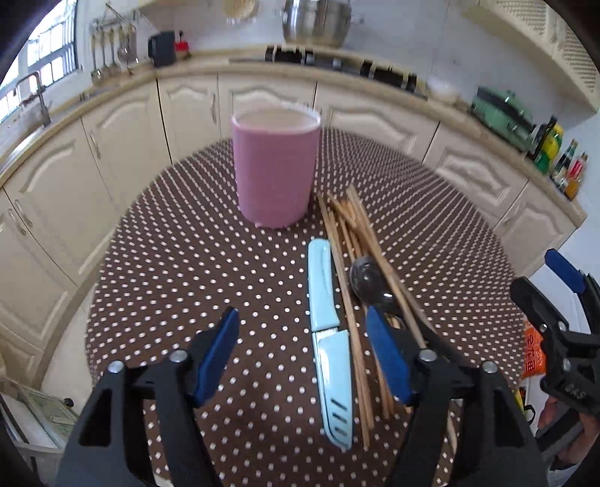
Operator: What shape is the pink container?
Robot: The pink container is cylindrical.
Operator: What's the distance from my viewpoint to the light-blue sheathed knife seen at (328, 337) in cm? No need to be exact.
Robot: 18
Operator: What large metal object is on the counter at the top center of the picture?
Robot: Pot
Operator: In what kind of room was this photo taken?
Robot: A kitchen
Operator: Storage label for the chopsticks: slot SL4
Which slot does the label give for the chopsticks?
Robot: The label gives slot SL4 for the chopsticks.
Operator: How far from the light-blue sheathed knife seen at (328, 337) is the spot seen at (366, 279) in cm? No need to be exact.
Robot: 6
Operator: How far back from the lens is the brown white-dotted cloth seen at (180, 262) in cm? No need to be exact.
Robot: 21
